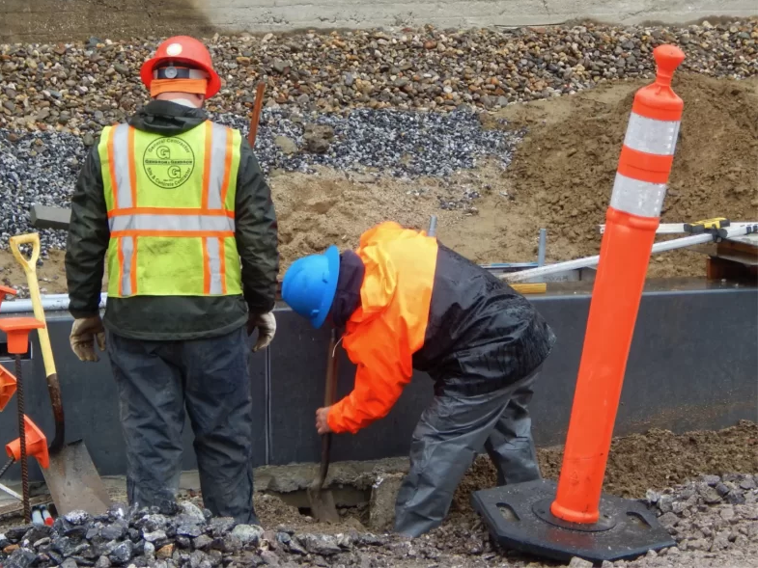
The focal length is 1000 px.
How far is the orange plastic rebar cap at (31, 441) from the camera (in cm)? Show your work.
Opposite edges: (24, 415), (46, 468)
True span ≈ 25.6 cm
Apparent span = √((46 − 24)² + (468 − 415)²) = 57 px
Depth = focal length × true span / apparent span = 1000 × 25.6 / 57 = 449.1 cm
